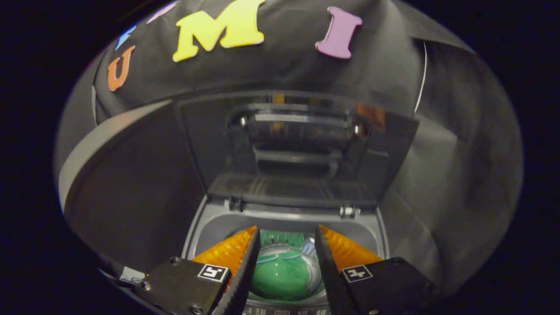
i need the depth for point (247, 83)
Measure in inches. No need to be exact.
20 in.
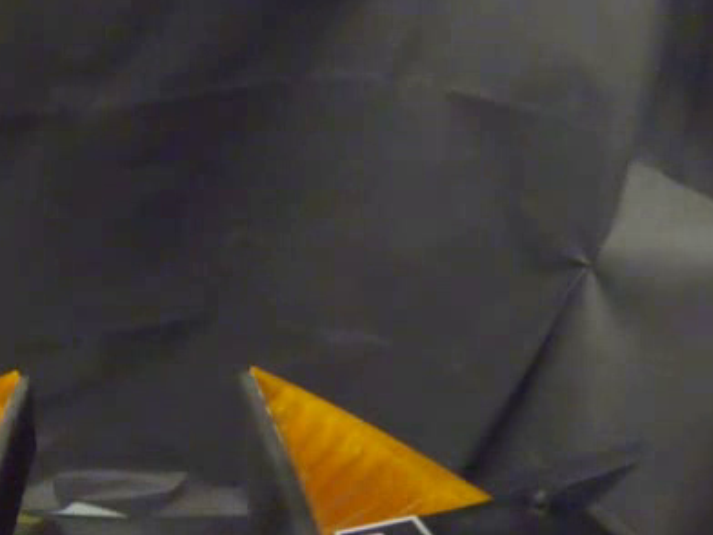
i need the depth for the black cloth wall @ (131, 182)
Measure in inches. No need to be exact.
19 in.
